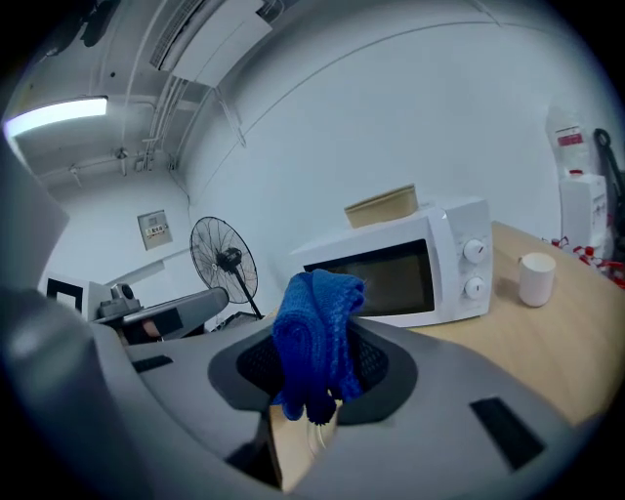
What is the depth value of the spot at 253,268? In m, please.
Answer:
1.3 m.
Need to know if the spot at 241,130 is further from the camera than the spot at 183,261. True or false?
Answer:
False.
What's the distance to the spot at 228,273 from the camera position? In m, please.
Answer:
1.2 m.
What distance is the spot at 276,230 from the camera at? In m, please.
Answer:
1.4 m.
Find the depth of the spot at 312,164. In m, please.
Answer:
1.1 m.
